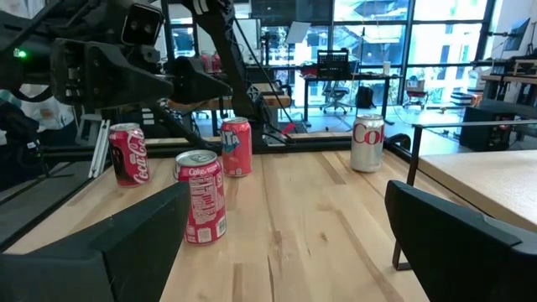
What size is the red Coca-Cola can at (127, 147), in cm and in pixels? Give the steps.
Real span ≈ 13.9 cm
Endpoints: (124, 123), (134, 186)
Apparent span = √((134 - 124)² + (186 - 123)²) = 64 px
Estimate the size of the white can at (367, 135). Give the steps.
Real span ≈ 13.0 cm
Endpoints: (365, 171), (369, 114)
Apparent span = √((369 - 365)² + (171 - 114)²) = 57 px
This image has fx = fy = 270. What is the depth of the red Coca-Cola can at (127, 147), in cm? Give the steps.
Depth = focal length × real span / apparent span = 270 × 13.9 / 64 = 58.6 cm
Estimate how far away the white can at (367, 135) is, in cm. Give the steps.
Depth = focal length × real span / apparent span = 270 × 13.0 / 57 = 61.6 cm
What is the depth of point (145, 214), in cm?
7.5
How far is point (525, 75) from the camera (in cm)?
294.9
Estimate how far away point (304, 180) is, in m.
0.59
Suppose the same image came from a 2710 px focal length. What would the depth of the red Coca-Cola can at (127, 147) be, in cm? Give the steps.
Depth = focal length × real span / apparent span = 2710 × 13.9 / 64 = 588.6 cm
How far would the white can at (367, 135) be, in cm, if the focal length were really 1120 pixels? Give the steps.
Depth = focal length × real span / apparent span = 1120 × 13.0 / 57 = 255.4 cm
